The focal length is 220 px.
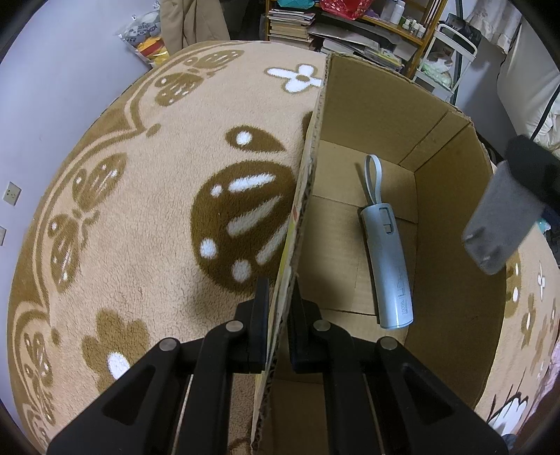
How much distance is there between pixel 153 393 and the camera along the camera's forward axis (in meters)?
0.042

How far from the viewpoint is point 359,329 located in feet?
0.552

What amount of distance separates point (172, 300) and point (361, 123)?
0.237m

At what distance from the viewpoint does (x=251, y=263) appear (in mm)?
179

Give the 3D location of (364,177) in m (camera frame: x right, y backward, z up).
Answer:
(0.092, -0.210, 0.054)

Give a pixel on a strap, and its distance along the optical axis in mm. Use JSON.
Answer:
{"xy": [378, 175], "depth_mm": 174}

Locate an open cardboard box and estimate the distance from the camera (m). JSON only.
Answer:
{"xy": [452, 196], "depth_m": 0.150}

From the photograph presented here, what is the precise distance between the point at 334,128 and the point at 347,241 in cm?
11.2

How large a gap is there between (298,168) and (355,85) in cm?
9.9

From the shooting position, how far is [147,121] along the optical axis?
0.234m

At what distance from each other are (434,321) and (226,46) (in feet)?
1.816

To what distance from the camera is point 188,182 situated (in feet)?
0.652

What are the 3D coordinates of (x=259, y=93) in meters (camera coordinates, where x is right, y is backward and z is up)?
(-0.023, -0.246, 0.180)

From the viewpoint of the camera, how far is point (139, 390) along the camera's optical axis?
4.4 centimetres

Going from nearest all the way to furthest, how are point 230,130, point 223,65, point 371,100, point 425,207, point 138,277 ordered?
point 371,100 → point 138,277 → point 425,207 → point 230,130 → point 223,65

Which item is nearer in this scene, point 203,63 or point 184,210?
point 184,210

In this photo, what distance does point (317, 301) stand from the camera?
0.572 feet

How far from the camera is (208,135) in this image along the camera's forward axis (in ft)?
0.716

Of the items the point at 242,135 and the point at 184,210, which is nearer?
the point at 184,210
